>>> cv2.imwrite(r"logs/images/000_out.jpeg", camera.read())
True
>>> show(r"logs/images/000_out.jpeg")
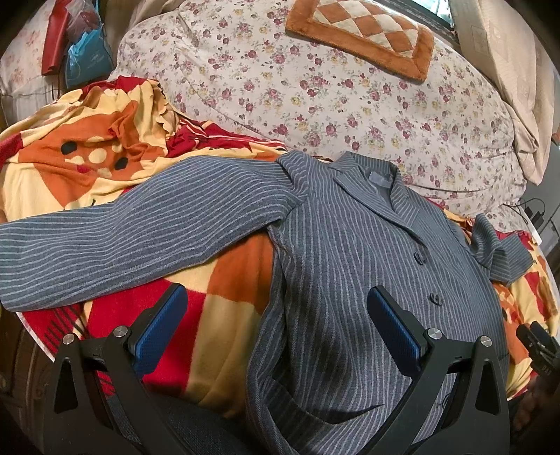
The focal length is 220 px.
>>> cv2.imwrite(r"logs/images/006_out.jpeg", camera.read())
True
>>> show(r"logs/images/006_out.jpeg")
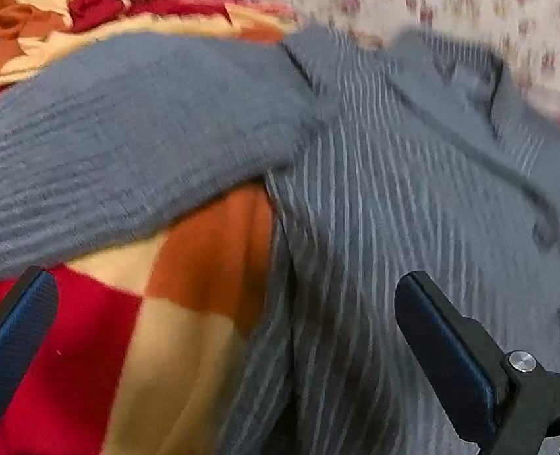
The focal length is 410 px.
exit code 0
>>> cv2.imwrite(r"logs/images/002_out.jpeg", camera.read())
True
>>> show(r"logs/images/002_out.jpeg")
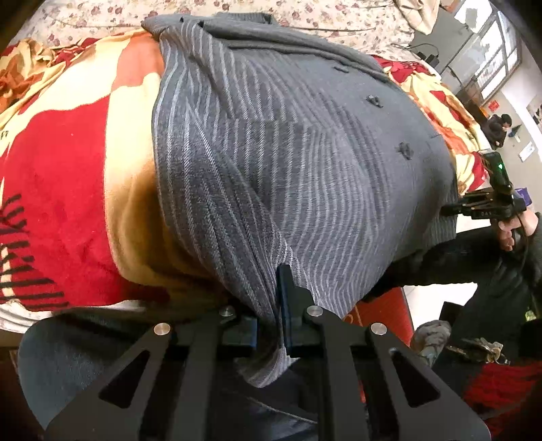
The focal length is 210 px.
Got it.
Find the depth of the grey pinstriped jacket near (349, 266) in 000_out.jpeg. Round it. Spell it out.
twenty-two centimetres
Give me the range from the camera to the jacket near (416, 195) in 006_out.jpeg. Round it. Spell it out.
twenty-five centimetres
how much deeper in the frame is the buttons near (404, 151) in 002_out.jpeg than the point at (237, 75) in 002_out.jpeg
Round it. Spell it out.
six centimetres
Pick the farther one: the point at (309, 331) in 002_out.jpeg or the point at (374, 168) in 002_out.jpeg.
the point at (374, 168) in 002_out.jpeg
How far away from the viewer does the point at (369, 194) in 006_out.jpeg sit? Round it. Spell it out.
twenty-three centimetres
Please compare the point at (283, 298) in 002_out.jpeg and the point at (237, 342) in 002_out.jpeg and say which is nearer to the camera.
the point at (237, 342) in 002_out.jpeg
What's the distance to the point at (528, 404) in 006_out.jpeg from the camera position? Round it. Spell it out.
six centimetres
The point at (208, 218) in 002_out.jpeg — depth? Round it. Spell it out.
eight centimetres
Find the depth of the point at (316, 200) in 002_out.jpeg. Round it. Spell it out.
eleven centimetres
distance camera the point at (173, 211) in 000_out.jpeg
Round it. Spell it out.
twenty centimetres
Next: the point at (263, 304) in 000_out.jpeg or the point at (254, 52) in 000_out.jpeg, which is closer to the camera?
the point at (263, 304) in 000_out.jpeg
